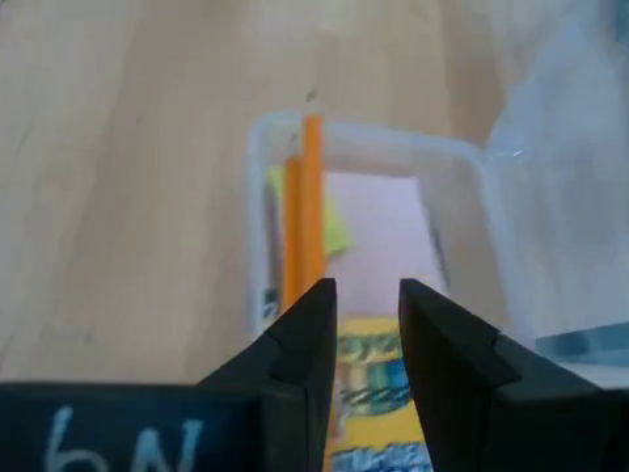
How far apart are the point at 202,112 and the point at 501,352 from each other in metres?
0.178

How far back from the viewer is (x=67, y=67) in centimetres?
18.4

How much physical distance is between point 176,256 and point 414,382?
0.387 ft

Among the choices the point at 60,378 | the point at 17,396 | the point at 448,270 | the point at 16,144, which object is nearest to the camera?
the point at 17,396

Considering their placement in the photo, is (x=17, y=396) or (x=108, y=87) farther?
(x=108, y=87)

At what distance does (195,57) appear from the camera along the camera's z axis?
0.213m

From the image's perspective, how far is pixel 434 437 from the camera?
0.079 m

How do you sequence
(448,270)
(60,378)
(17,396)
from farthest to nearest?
1. (448,270)
2. (60,378)
3. (17,396)

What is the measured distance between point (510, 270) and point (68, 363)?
0.230m

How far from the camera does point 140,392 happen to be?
1.47 inches

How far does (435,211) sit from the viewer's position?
24.2 cm

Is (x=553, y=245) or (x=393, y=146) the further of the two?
(x=553, y=245)

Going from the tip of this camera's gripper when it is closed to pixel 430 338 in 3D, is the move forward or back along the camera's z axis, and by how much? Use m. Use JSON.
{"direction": "back", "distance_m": 0.030}

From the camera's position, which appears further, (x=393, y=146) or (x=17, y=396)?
(x=393, y=146)

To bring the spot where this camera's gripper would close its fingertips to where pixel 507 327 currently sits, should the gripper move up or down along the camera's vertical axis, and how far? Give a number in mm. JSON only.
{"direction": "down", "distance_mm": 33}

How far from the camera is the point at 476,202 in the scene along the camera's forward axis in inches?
10.21

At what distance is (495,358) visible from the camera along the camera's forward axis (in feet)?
0.213

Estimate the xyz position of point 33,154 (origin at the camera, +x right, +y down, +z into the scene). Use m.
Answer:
(-0.110, -0.032, 0.167)

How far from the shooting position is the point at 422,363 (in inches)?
3.31

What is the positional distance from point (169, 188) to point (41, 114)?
5.8 centimetres

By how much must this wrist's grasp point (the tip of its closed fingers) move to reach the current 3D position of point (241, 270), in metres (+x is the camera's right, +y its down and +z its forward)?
(-0.044, -0.003, 0.076)

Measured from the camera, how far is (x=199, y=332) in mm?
169

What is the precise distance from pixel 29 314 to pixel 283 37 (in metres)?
0.188

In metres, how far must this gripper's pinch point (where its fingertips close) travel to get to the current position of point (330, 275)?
0.085

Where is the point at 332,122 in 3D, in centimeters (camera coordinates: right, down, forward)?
(1.0, -6.3, 23.4)

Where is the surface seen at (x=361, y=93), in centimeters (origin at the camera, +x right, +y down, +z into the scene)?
(2.8, -8.5, 25.1)

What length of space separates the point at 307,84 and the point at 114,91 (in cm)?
9.9
